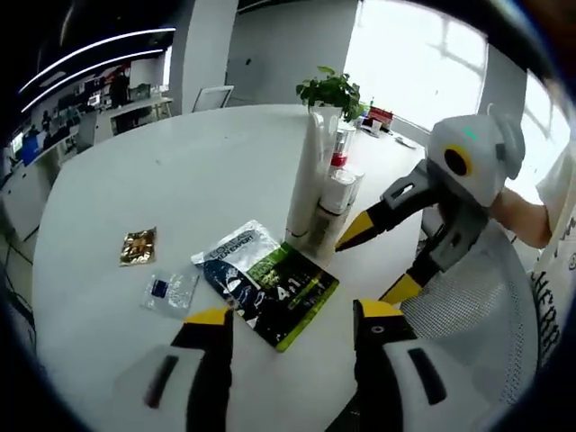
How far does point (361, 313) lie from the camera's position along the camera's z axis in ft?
0.30

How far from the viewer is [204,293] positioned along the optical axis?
0.19 metres

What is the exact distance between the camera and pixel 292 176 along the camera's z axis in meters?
0.42

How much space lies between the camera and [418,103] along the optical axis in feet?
5.19

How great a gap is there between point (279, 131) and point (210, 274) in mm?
625

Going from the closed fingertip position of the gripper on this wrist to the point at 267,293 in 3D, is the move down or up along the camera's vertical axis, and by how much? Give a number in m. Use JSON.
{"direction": "down", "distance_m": 0.040}

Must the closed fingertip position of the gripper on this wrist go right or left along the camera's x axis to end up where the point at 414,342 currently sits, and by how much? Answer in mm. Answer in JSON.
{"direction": "right", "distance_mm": 55}

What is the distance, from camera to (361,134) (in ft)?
3.17

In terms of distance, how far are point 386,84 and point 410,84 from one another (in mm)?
318

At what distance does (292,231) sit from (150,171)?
15.22 inches

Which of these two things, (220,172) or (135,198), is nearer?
(135,198)

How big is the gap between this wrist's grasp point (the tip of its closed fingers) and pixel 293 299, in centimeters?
9.4

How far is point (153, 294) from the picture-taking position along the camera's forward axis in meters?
0.17

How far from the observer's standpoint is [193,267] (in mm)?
213

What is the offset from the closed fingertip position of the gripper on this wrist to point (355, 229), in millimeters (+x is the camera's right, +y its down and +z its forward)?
(61, -38, 42)

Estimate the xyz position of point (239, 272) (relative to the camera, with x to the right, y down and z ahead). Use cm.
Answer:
(-6.4, 7.0, 22.1)

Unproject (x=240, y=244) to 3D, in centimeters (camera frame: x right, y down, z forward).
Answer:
(-7.0, 4.0, 25.5)

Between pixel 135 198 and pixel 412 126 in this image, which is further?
pixel 412 126

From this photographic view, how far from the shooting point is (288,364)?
148 mm

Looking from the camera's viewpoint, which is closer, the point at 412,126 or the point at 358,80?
the point at 412,126

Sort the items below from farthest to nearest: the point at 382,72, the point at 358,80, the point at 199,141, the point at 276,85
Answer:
the point at 276,85 > the point at 358,80 > the point at 382,72 > the point at 199,141

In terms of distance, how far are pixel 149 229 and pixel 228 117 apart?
77.2 centimetres

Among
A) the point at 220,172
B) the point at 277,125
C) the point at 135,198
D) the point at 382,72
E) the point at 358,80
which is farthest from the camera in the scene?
the point at 358,80

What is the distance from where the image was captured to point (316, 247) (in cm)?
24.9

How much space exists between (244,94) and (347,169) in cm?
349.4

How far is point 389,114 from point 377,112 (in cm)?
11.9

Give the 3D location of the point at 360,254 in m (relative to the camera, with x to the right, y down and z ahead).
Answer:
(0.107, 0.060, 0.279)
